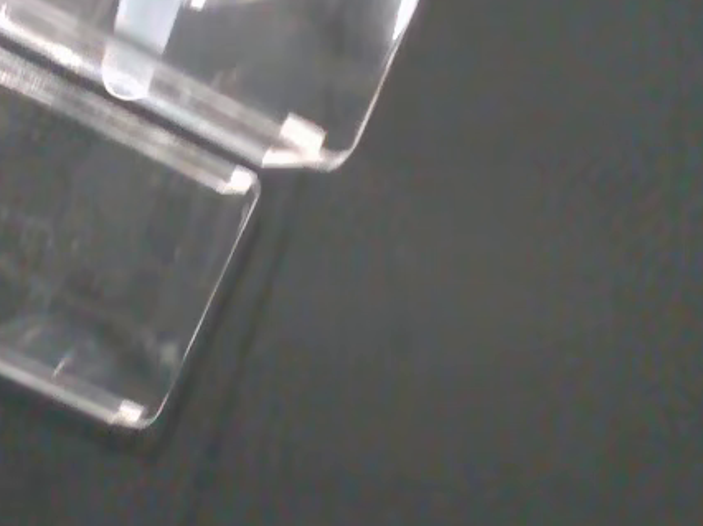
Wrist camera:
[INFO] range to the base plate at (113,281): 33.5 cm
[INFO] far object the spot at (679,223) vs the spot at (174,246): The spot at (679,223)
[INFO] the spot at (278,233) depth value: 36.2 cm
[INFO] the spot at (593,30) range from camera: 44.4 cm
[INFO] the spot at (254,286) distance from lens: 35.3 cm
[INFO] viewer distance to the spot at (390,279): 37.2 cm
